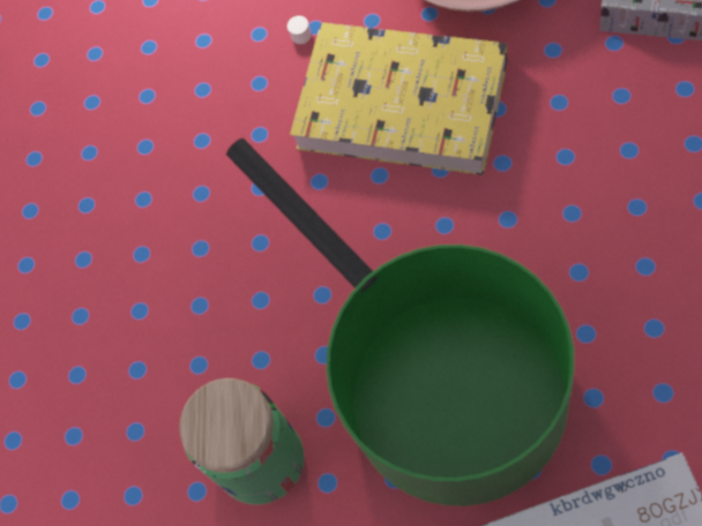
The range from the camera to the book at column 401, row 97 is 46.0 inches.
Compared with the jar at column 241, row 441, the cap at column 299, row 29 is farther from the lens by 10.8 inches.
Checking the surface at column 521, row 302 against the surface at column 171, row 64, the farther from the camera turns out to be the surface at column 171, row 64.
The surface at column 370, row 441 appears at a camera distance of 42.2 inches.
